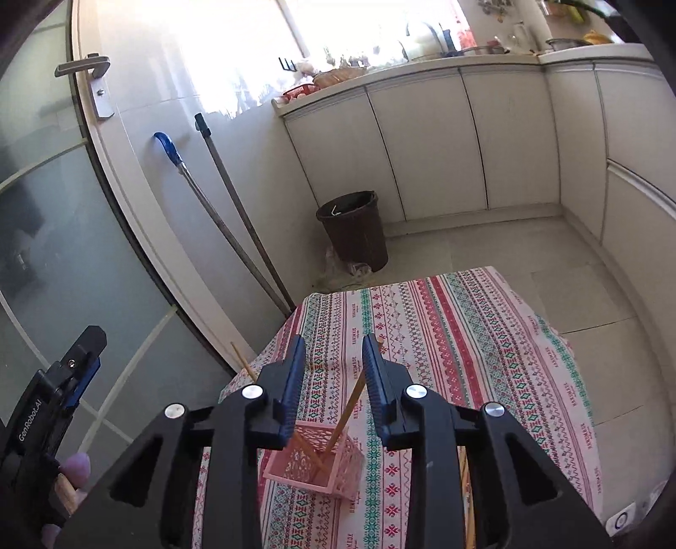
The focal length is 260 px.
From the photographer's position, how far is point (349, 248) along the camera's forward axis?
1024 millimetres

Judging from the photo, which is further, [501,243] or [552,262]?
[501,243]

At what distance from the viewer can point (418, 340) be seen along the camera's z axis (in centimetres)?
40.7

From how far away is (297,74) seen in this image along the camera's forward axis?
3.918ft

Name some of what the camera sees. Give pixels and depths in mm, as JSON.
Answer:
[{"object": "patterned tablecloth", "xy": [444, 338], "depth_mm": 388}, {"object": "pink lattice utensil holder", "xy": [312, 470], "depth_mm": 267}, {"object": "dark waste bin", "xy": [353, 230], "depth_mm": 970}]

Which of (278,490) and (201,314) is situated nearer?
(278,490)

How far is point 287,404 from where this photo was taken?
0.243 feet

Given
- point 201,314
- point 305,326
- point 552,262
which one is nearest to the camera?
point 201,314

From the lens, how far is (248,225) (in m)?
0.671

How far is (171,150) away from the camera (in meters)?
0.485

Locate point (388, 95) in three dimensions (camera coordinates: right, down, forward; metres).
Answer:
(0.221, -0.738, 0.837)

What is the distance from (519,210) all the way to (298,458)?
4.137ft

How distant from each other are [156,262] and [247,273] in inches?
14.41

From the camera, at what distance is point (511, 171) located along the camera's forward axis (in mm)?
861

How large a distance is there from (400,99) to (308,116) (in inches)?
15.88

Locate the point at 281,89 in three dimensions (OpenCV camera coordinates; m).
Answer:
(-0.262, -0.948, 1.031)

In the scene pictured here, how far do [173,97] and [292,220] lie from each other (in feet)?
2.199

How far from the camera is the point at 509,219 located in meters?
1.002
